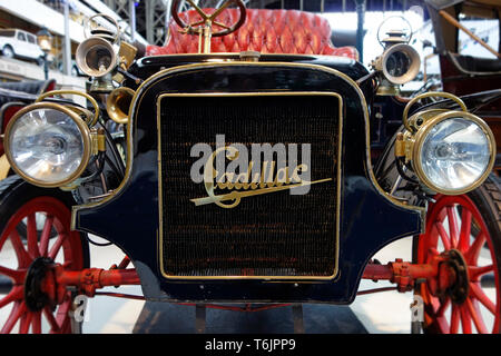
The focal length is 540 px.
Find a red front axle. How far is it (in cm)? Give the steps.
Location: (129, 277)
Edges: (42, 284), (453, 274)
Apparent size = √((453 − 42)² + (284 − 274)²) = 411 px
Physical size ≈ 122.2 cm
Depth = focal length × physical size ÷ apparent size = 540 × 122.2 ÷ 411 = 160.6 cm
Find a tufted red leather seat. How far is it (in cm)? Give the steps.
Location: (259, 33)
Edges: (148, 47), (355, 49)
Apparent size = √((355 − 148)² + (49 − 47)²) = 207 px
Physical size ≈ 112.4 cm
Depth = focal length × physical size ÷ apparent size = 540 × 112.4 ÷ 207 = 293.2 cm
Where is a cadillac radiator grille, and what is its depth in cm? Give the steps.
Location: (261, 206)
Edges: (236, 277), (263, 95)
Apparent size = √((263 − 236)² + (277 − 95)²) = 184 px
Physical size ≈ 49.0 cm
Depth = focal length × physical size ÷ apparent size = 540 × 49.0 ÷ 184 = 143.8 cm
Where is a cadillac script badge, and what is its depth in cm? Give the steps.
Location: (249, 171)
Edges: (192, 174), (331, 178)
Apparent size = √((331 − 192)² + (178 − 174)²) = 139 px
Physical size ≈ 36.2 cm
Depth = focal length × physical size ÷ apparent size = 540 × 36.2 ÷ 139 = 140.6 cm
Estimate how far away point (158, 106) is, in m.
1.389
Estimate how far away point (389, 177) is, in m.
1.537
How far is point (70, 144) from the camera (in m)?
1.371
